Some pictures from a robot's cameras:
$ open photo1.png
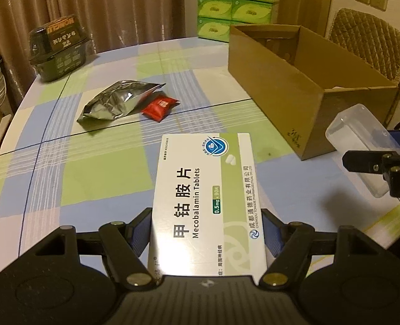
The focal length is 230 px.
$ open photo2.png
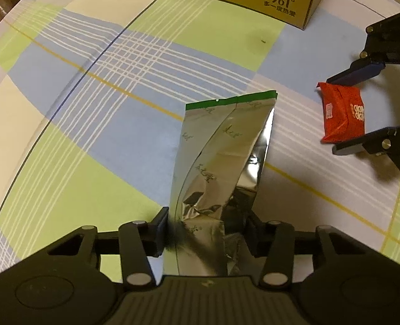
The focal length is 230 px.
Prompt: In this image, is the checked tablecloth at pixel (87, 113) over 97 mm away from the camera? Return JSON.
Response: {"result": true}

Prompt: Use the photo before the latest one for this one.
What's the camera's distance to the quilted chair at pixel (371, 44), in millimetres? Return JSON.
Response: {"result_mm": 635}

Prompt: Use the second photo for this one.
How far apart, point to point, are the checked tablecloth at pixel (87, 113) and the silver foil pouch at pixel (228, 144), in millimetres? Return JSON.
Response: {"result_mm": 165}

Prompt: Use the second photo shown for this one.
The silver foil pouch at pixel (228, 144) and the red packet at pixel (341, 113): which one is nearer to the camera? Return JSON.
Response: {"result": "silver foil pouch"}

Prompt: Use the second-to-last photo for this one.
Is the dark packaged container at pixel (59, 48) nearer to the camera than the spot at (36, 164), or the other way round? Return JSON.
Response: {"result": "spot at (36, 164)"}

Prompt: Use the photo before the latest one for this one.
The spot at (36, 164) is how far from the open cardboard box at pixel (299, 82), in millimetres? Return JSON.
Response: {"result_mm": 467}

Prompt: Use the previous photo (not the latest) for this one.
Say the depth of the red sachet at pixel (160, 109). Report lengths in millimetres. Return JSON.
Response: {"result_mm": 431}

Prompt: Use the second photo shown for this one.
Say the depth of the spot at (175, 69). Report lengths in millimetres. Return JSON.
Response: {"result_mm": 213}

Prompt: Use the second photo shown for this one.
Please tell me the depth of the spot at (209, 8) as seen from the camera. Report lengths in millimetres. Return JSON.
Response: {"result_mm": 235}

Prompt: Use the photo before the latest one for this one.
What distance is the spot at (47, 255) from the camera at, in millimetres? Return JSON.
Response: {"result_mm": 68}

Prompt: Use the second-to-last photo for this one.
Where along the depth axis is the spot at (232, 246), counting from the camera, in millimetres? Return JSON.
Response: {"result_mm": 127}

